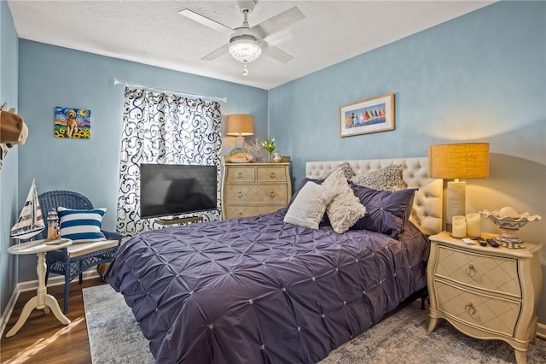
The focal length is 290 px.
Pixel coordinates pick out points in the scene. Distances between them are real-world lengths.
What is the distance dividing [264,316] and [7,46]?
10.0 feet

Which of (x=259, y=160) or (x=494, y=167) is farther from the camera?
(x=259, y=160)

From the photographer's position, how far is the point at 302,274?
65.2 inches

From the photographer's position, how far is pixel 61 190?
10.8 feet

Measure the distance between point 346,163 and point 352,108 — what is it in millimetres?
724

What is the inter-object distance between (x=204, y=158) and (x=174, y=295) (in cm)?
307

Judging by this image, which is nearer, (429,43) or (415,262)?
(415,262)

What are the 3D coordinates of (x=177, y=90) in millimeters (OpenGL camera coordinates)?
(-1373, 1312, -4117)

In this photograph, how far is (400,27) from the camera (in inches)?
113

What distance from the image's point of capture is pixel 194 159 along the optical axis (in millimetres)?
4219

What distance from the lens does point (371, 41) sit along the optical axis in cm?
319

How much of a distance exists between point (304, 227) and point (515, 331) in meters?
1.58

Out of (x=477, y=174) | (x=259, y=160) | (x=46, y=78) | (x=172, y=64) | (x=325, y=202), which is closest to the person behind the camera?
(x=477, y=174)

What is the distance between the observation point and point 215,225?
2.78m

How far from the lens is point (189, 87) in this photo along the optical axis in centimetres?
423

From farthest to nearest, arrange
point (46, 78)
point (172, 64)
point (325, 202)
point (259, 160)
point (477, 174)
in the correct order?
point (259, 160) > point (172, 64) > point (46, 78) > point (325, 202) > point (477, 174)

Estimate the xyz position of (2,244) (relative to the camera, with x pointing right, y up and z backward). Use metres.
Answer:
(-2.22, -0.51, -2.35)

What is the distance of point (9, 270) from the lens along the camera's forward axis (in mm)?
2736

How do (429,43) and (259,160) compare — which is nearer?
(429,43)

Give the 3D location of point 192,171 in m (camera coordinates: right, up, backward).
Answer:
(-1.13, 0.15, -4.04)

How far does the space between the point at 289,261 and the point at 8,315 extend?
262 cm

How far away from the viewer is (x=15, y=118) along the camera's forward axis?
1.24 m

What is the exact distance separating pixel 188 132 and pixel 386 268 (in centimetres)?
320
